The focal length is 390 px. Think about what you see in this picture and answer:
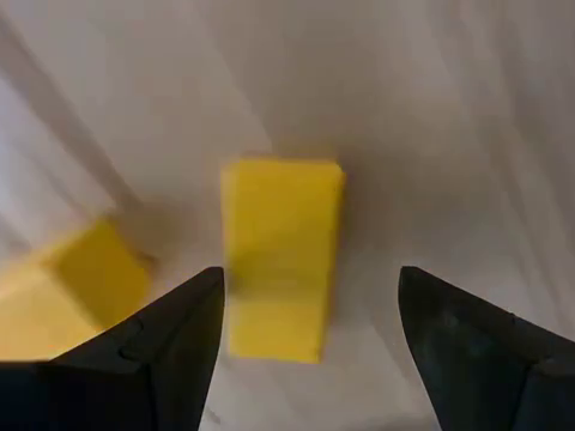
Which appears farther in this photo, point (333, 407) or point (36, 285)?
point (333, 407)

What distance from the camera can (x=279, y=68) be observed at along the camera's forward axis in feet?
0.331

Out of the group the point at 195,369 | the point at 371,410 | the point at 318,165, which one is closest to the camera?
the point at 195,369

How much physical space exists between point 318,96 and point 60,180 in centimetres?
8.3

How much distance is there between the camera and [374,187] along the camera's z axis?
0.113 m

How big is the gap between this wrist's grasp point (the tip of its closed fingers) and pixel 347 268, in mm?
19

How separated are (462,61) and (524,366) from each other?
7.2 cm

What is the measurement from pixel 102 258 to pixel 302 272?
0.058 metres

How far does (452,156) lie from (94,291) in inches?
4.13

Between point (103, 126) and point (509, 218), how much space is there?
0.397 feet

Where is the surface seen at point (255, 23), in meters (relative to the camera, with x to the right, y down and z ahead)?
(-0.008, -0.048, 0.097)

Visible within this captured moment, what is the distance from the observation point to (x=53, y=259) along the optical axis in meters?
0.099

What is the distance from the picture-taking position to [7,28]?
0.331 feet

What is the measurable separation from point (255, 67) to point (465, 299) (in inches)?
2.97

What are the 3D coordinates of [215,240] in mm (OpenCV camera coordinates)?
(-23, 8, 124)

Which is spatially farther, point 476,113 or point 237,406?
point 237,406

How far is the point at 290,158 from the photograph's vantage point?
0.111 metres

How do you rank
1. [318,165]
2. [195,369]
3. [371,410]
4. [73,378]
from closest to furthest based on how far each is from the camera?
[73,378] → [195,369] → [318,165] → [371,410]

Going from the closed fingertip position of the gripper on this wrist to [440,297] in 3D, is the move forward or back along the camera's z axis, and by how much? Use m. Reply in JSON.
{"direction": "back", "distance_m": 0.024}

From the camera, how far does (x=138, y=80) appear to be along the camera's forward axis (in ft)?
0.343

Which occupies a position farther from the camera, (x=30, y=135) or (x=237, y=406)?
(x=237, y=406)

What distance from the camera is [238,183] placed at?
0.099 meters

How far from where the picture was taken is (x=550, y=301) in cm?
12.5

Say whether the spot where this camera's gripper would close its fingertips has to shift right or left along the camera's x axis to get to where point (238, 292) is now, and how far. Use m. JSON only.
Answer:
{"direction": "left", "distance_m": 0.022}

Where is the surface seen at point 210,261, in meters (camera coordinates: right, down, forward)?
(-0.026, 0.015, 0.128)

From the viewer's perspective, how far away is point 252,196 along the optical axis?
10.0 centimetres

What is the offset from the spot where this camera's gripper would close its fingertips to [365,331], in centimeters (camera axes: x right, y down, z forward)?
(1.9, 2.0, 2.6)
